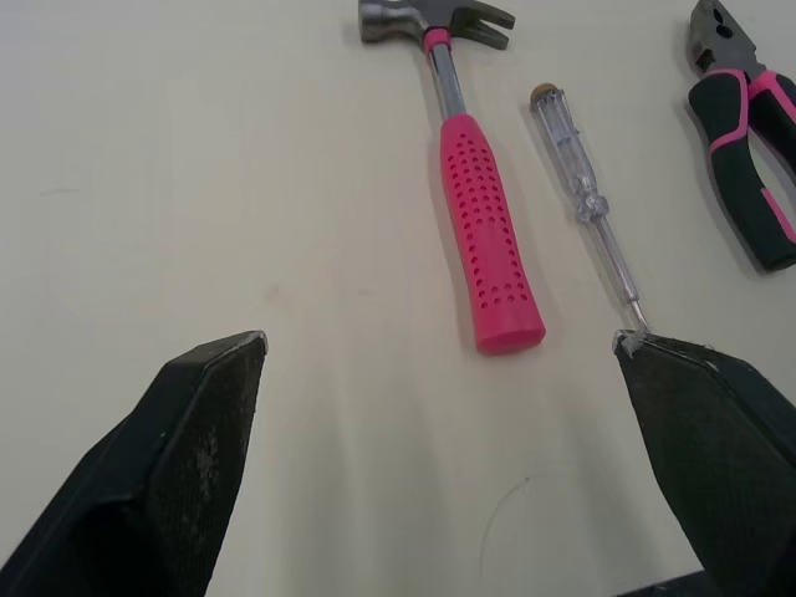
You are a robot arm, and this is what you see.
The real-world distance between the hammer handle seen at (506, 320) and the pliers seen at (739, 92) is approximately 6.5 inches.
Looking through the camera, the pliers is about 8.8 inches away.
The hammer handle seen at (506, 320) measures 0.9 inches across.
